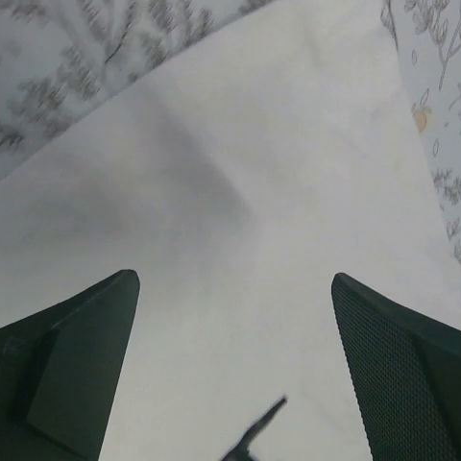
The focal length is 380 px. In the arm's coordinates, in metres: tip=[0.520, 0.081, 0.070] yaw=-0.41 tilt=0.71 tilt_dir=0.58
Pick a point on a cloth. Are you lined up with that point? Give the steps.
Cloth: at (256, 170)
Where the gripper would land, going straight down: (195, 246)
Gap right in the image ~ 0.032 m
Gap up in the image ~ 0.037 m
Image right, in the arm's axes = (cos(yaw), sin(yaw)) = (cos(-0.41), sin(-0.41)) = (0.917, -0.399)
Image up, in the arm's axes = (-sin(yaw), cos(yaw)) = (0.399, 0.917)
Move = gap right * image right + gap up * image up = 0.032 * (0.917, -0.399) + 0.037 * (0.399, 0.917) = (0.044, 0.021) m
Target = tip + move = (0.520, 0.081) + (0.044, 0.021) = (0.564, 0.102) m
Distance to move = sqrt(0.044**2 + 0.021**2) = 0.049 m
Lined up (within 0.02 m)? 0.049 >= 0.02, so no
